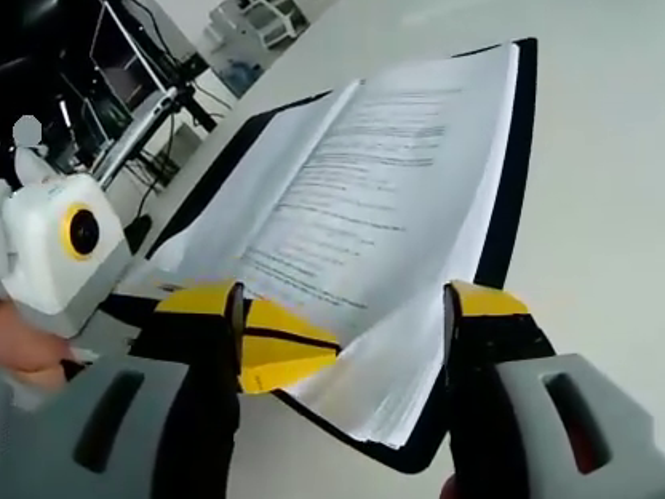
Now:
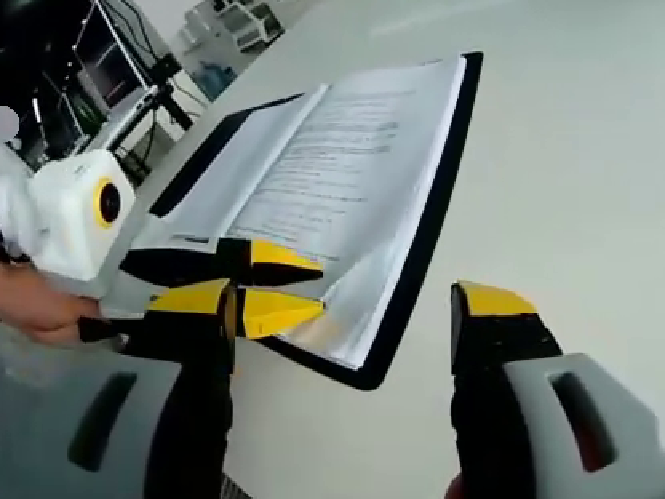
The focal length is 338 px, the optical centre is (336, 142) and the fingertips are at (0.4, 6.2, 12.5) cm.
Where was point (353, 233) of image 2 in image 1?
[386, 273]
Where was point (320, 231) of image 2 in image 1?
[345, 265]
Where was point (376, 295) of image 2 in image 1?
[416, 361]
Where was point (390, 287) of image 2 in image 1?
[439, 354]
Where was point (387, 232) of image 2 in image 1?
[429, 276]
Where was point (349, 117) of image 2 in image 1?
[384, 119]
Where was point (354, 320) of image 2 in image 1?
[387, 387]
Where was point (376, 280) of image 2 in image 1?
[414, 342]
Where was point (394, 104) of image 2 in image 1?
[438, 104]
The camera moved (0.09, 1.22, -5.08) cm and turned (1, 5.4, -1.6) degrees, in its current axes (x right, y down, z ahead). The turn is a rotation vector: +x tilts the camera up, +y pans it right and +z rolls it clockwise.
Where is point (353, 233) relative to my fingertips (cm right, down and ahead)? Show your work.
In image 1: (386, 273)
Lens distortion: too large to triangulate
Estimated depth ≈ 22.0 cm
Right of the camera ≈ 1.2 cm
Down from the camera ≈ 6.1 cm
Offset = (right, down, depth) - fingertips = (1.2, 6.1, 22.0) - (0.4, 6.2, 12.5) = (0.8, -0.1, 9.5) cm
Between the fingers? no
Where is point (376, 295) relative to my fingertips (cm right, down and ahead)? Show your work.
In image 1: (416, 361)
Lens distortion: too large to triangulate
Estimated depth ≈ 17.4 cm
Right of the camera ≈ 2.2 cm
Down from the camera ≈ 8.6 cm
Offset = (right, down, depth) - fingertips = (2.2, 8.6, 17.4) - (0.4, 6.2, 12.5) = (1.8, 2.4, 4.9) cm
Between the fingers? no
